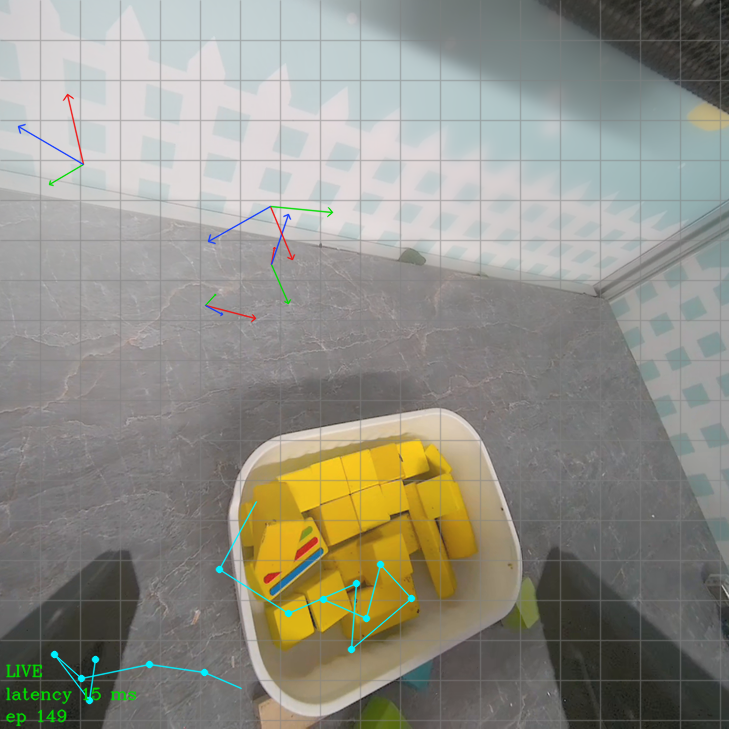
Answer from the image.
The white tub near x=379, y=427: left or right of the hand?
right
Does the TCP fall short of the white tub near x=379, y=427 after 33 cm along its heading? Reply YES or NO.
NO
